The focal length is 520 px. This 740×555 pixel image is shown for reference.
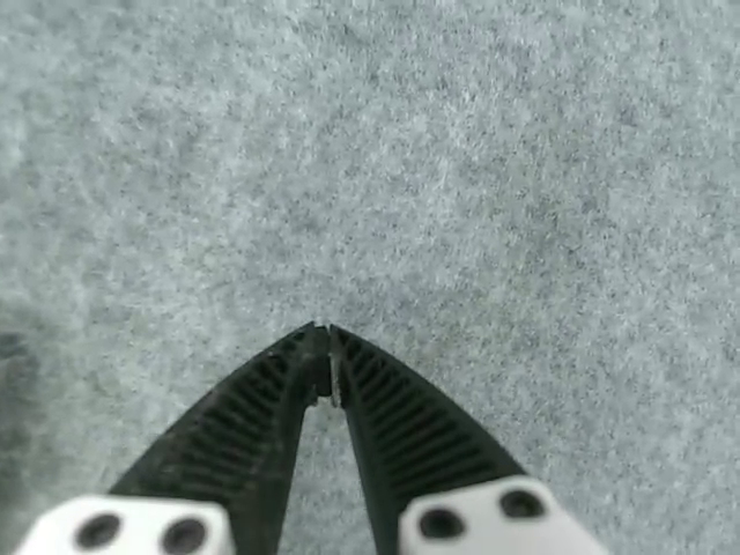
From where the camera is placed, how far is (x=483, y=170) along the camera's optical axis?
6.76 inches

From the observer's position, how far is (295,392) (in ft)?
0.362

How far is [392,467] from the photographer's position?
0.290 feet

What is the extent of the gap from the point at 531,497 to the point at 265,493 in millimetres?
42

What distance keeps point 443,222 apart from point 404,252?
0.017 m

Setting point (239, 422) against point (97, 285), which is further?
point (97, 285)

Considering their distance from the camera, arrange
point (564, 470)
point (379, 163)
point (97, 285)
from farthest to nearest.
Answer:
point (564, 470) → point (379, 163) → point (97, 285)

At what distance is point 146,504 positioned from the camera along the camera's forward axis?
0.076m

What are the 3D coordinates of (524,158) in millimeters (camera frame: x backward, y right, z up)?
(-177, 54, 37)

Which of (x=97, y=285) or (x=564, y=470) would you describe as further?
(x=564, y=470)

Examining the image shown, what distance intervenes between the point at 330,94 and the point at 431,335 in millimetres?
80

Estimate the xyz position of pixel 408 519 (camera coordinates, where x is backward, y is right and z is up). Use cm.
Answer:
(-7.4, 0.6, -3.5)

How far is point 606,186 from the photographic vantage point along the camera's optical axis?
0.188m

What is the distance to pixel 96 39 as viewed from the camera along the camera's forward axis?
132 millimetres

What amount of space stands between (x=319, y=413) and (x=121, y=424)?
5.4 cm

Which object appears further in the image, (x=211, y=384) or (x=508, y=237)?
(x=508, y=237)

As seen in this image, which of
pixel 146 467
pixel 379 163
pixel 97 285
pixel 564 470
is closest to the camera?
pixel 146 467

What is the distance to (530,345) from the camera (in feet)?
0.594

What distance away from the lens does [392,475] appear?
87 mm

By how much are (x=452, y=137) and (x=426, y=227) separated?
0.098ft

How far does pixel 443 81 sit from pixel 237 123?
65 millimetres

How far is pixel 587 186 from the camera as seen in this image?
0.186m

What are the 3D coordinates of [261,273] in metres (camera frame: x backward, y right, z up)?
(-0.148, -0.029, -0.001)
